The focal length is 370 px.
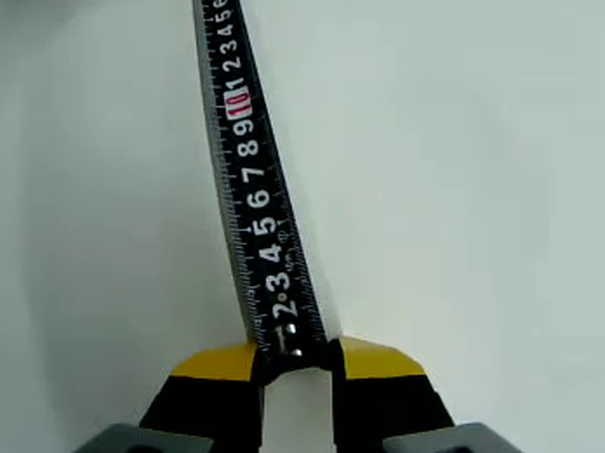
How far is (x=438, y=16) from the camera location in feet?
0.528

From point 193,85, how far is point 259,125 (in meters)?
0.042

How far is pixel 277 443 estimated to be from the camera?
0.414ft

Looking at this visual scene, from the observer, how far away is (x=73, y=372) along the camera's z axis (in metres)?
0.127

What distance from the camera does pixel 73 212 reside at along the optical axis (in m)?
0.139

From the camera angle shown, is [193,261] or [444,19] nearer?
[193,261]

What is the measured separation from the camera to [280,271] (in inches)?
4.90

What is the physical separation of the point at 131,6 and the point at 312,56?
106mm

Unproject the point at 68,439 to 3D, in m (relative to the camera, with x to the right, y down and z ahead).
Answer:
(-0.101, 0.102, 0.121)

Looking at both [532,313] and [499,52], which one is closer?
[532,313]

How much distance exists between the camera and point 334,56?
0.506 ft

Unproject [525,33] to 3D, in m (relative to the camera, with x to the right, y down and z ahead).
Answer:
(0.131, -0.104, 0.163)

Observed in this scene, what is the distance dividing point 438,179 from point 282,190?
0.066 metres

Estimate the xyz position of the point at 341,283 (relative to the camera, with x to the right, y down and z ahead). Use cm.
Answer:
(1.5, 2.2, 13.8)

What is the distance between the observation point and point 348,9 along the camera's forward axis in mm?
159

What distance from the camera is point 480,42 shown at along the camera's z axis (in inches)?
6.27

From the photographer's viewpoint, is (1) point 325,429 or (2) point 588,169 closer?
(1) point 325,429

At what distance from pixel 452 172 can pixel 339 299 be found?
0.231ft

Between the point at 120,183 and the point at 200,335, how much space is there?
0.071m

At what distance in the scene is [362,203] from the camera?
14.3 centimetres

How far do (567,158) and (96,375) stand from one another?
239mm
